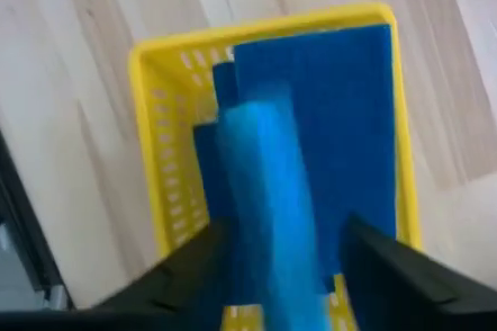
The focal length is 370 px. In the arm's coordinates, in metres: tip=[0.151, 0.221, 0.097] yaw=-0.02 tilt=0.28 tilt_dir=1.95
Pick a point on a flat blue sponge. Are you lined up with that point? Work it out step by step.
Flat blue sponge: pixel (274, 243)
Going straight down, the gripper lands at: (291, 235)
Gap right in the picture ≈ -0.004 m
Gap up in the picture ≈ 0.001 m
Picture right, in the arm's axes = (cos(yaw), sin(yaw)) = (cos(-0.02), sin(-0.02)) = (1.000, -0.020)
Picture up, in the arm's axes = (-sin(yaw), cos(yaw)) = (0.020, 1.000)
Move = gap right × picture right + gap up × picture up = -0.004 × (1.000, -0.020) + 0.001 × (0.020, 1.000) = (-0.004, 0.001) m
Goal = tip + move = (0.151, 0.221) + (-0.004, 0.001) = (0.147, 0.222) m
Length of the move = √((-0.004)² + 0.001²) = 0.004 m
Lined up (within 0.02 m)? 0.004 < 0.02, so yes
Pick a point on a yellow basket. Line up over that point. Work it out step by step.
Yellow basket: pixel (151, 142)
Going straight down, the gripper lands at: (291, 235)
Gap right in the picture ≈ -0.063 m
Gap up in the picture ≈ 0.027 m
Picture right, in the arm's axes = (cos(yaw), sin(yaw)) = (cos(-0.02), sin(-0.02)) = (1.000, -0.020)
Picture up, in the arm's axes = (-sin(yaw), cos(yaw)) = (0.020, 1.000)
Move = gap right × picture right + gap up × picture up = -0.063 × (1.000, -0.020) + 0.027 × (0.020, 1.000) = (-0.062, 0.028) m
Goal = tip + move = (0.151, 0.221) + (-0.062, 0.028) = (0.089, 0.249) m
Length of the move = √((-0.062)² + 0.028²) = 0.068 m
Already lined up (within 0.02 m)? 0.068 ≥ 0.02, so no
